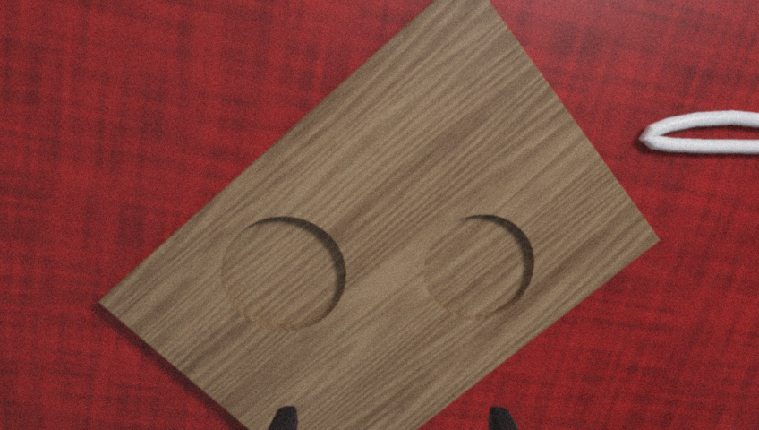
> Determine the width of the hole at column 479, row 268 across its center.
45 mm.
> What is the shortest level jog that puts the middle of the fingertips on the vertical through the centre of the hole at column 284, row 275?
31 mm.
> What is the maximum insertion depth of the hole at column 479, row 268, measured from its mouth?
4 mm.
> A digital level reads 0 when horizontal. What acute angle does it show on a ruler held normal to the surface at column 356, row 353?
90 deg.
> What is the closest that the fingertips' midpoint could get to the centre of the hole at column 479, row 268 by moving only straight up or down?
45 mm.
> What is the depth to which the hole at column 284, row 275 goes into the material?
6 mm.
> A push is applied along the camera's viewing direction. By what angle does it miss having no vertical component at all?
73 deg.
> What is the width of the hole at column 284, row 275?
47 mm.
